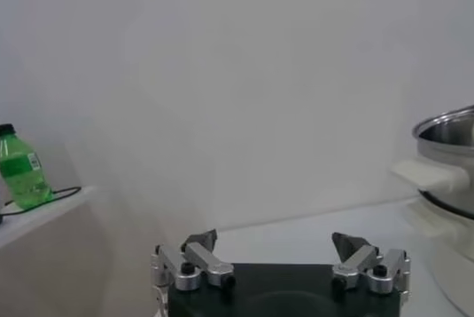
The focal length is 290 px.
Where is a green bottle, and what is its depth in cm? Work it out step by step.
Pixel: (19, 170)
Edges: (1, 125), (37, 206)
Apparent size = sqrt((37 - 1)^2 + (206 - 125)^2) = 89 px
Real size ≈ 17.3 cm
Depth = focal length * real size / apparent size = 290 * 17.3 / 89 = 56.4 cm
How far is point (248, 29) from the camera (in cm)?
61.2
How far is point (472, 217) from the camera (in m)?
0.29
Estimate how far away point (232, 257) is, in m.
0.61
